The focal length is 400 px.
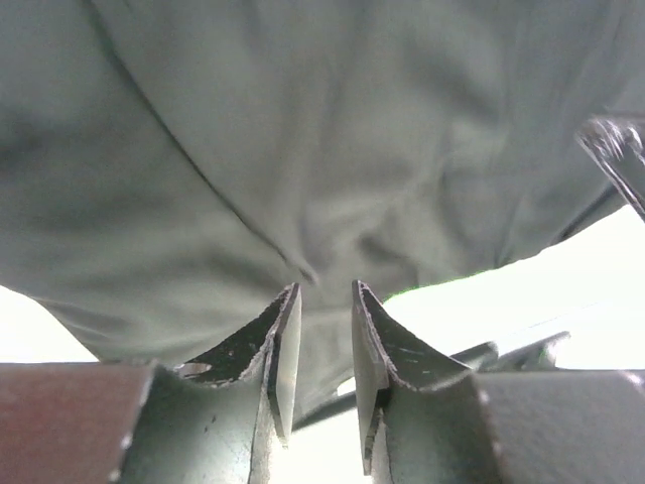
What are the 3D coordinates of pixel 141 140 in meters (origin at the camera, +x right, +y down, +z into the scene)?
(-0.070, -0.039, 0.148)

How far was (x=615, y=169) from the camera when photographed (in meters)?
0.199

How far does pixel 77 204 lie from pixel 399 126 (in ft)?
0.496

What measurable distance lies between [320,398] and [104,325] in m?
0.192

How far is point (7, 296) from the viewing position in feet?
0.507

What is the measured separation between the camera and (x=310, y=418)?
331 millimetres

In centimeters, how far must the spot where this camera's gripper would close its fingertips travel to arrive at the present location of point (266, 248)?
6.7

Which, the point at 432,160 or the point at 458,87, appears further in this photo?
the point at 432,160

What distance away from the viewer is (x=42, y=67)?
12.2 centimetres

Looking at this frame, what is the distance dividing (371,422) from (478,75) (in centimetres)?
19.5

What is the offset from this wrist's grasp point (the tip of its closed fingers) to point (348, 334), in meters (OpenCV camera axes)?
(0.016, 0.047, 0.140)

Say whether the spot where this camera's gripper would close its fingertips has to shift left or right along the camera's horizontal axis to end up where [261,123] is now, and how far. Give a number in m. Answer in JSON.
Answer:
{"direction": "left", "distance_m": 0.027}

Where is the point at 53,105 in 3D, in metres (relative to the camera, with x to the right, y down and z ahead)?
(-0.090, -0.045, 0.128)

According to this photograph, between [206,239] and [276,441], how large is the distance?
116 millimetres

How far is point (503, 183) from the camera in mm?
281

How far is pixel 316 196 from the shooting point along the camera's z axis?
204mm

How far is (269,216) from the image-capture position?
19.6 centimetres

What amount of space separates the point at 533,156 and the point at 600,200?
153mm

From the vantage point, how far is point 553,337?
20.92 inches

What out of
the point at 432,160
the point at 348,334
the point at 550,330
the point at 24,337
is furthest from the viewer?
the point at 550,330

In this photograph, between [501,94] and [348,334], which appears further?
[348,334]

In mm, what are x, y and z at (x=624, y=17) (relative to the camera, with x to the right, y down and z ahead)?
(187, -143, 248)

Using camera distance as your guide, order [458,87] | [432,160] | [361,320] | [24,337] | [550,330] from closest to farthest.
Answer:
[361,320]
[24,337]
[458,87]
[432,160]
[550,330]

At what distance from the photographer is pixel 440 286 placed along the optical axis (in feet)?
1.045

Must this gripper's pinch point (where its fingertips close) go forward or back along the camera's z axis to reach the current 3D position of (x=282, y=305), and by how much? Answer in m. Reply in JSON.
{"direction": "back", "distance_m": 0.029}

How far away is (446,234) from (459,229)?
1.1 cm

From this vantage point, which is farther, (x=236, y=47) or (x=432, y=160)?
(x=432, y=160)
